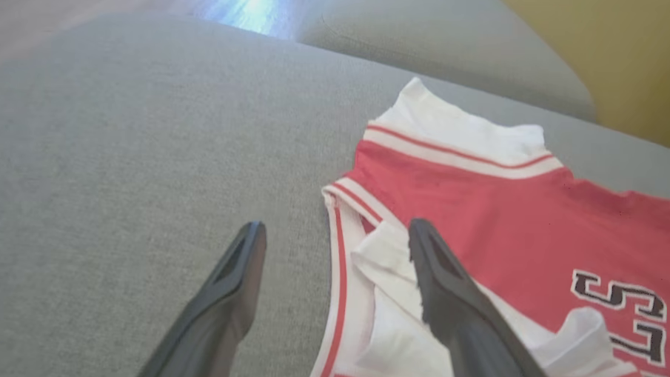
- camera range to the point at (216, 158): 23 centimeters
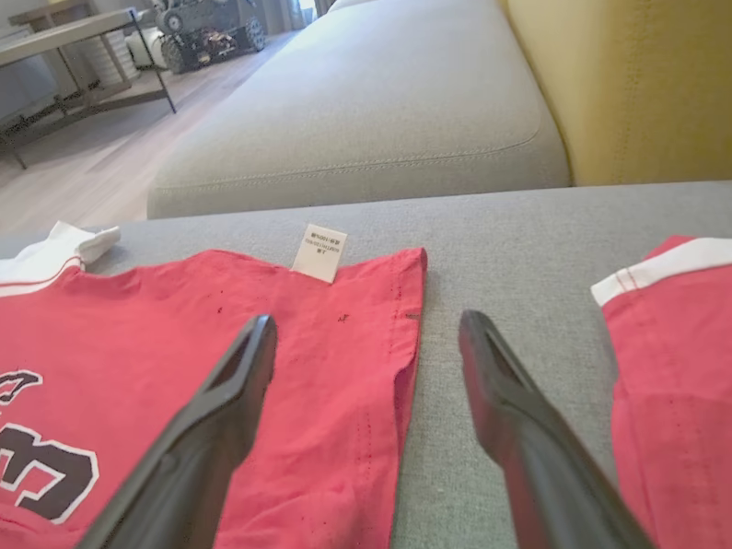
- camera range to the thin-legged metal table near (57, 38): 178 centimeters
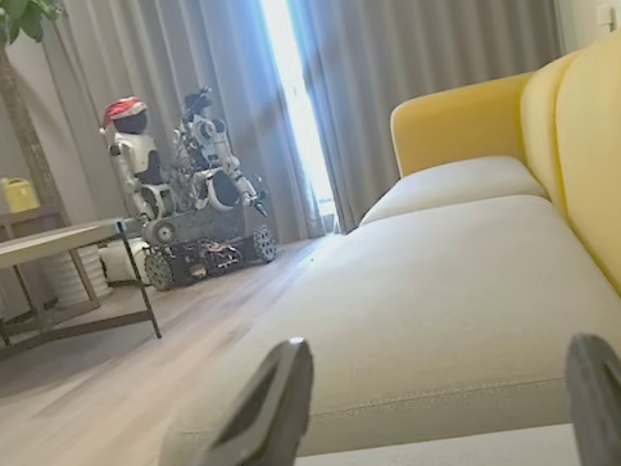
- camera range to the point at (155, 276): 357 centimeters
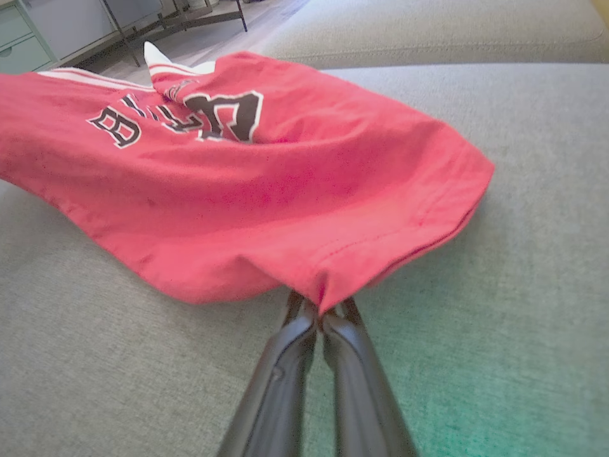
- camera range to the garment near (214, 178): 17 centimeters
